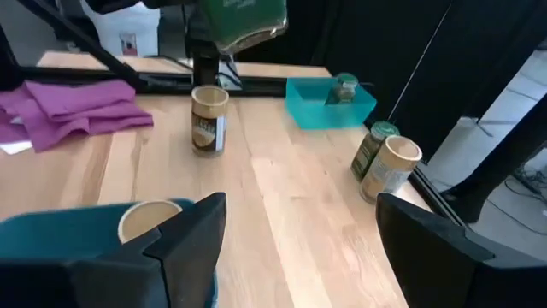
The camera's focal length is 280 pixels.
(1) Sideways, where's the green-lidded jar at 382,129 compared to the fingertips in cm? Answer in JSON. Positive means right.
Solution: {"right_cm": 17}
(2) How far must the end effector move forward until its tips are level with the green-lidded jar at 382,129 in cm? Answer in JSON.
Solution: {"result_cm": 36}
